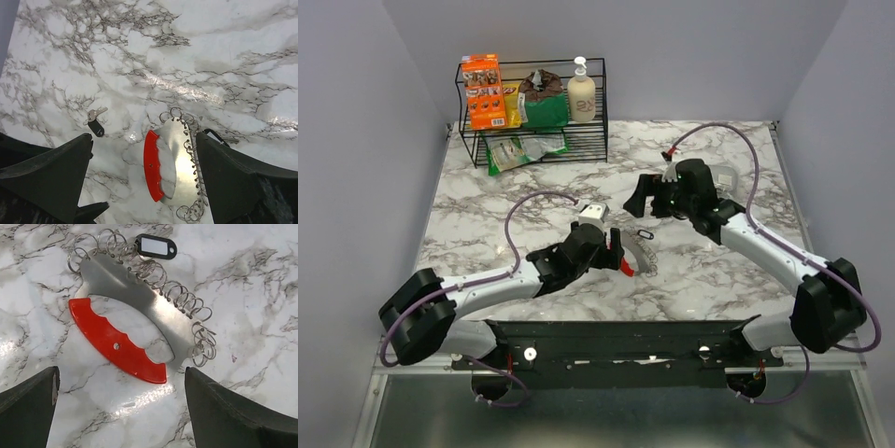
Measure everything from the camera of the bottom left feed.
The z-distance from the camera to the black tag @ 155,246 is 27 centimetres.
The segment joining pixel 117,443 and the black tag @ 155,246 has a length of 20 centimetres.
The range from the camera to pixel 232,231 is 32 centimetres.
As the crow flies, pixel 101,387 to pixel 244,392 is 16 centimetres.
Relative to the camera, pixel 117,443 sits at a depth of 24 centimetres.
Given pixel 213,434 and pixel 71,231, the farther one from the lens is pixel 71,231.
